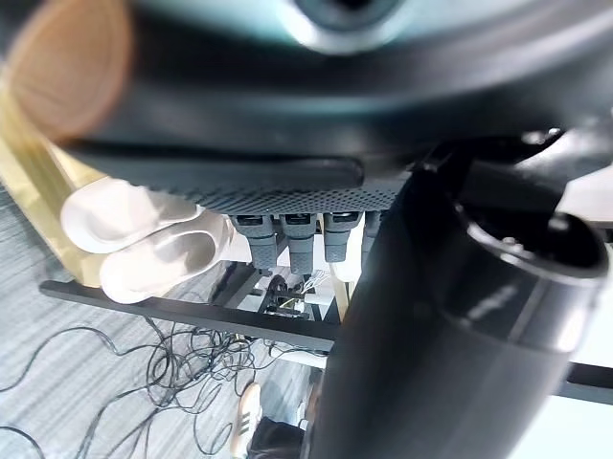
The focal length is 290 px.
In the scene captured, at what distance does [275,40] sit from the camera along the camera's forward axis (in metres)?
0.045

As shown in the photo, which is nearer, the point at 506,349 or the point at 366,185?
the point at 506,349

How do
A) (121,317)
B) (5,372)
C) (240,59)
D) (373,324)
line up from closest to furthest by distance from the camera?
(240,59)
(373,324)
(5,372)
(121,317)

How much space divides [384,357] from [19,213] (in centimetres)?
70.0

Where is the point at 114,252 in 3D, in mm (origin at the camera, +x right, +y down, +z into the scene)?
(-283, 16, 399)

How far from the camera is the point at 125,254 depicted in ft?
1.343

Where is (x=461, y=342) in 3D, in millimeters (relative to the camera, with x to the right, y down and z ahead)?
(27, 19, 55)

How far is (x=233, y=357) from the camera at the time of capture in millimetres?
1113

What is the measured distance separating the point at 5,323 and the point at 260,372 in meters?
0.968

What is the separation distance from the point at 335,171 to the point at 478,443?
6.5 cm

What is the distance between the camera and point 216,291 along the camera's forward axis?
970 mm

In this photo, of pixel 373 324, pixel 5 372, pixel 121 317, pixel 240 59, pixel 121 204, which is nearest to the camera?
pixel 240 59

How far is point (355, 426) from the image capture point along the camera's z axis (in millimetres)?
69

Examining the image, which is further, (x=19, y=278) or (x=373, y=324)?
(x=19, y=278)

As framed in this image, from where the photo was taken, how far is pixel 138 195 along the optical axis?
1.385 ft

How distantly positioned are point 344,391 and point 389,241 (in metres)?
0.042

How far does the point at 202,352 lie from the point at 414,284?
41.69 inches

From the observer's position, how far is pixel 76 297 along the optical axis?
0.508 metres

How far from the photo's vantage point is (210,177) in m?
0.068

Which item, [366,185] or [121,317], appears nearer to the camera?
[366,185]

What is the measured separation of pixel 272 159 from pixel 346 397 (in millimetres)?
61

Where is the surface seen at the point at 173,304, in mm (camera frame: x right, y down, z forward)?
(-221, 96, 437)

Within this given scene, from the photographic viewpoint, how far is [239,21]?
0.042 m
